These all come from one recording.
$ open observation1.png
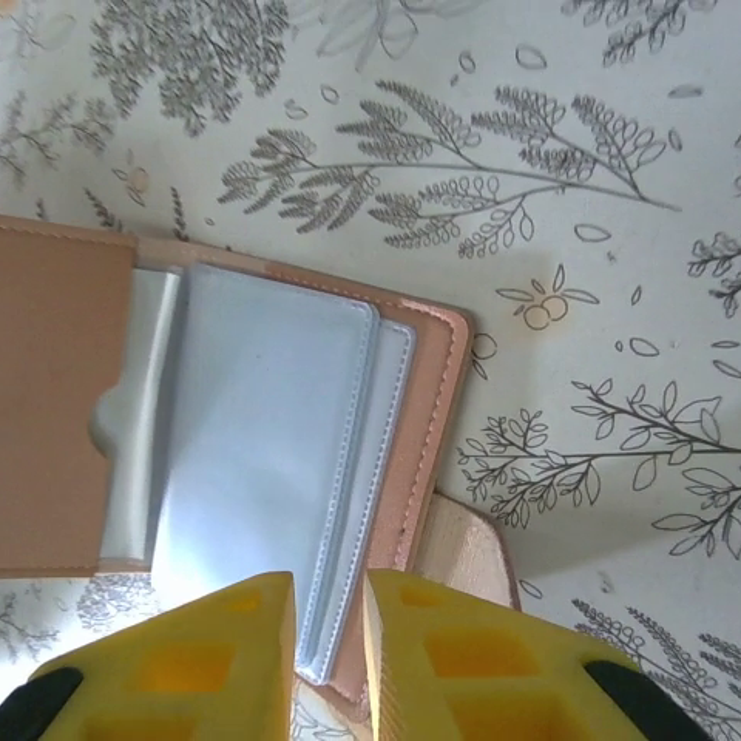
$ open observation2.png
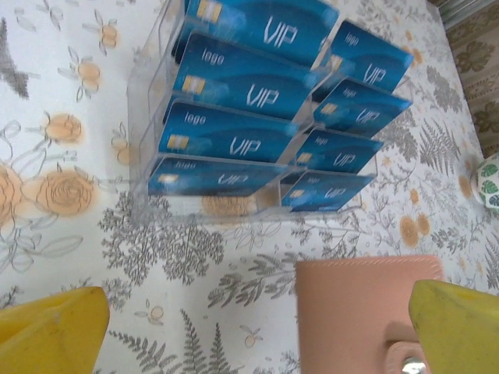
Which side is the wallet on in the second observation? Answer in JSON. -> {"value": "right"}
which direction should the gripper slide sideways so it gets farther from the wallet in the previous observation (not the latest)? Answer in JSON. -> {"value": "right"}
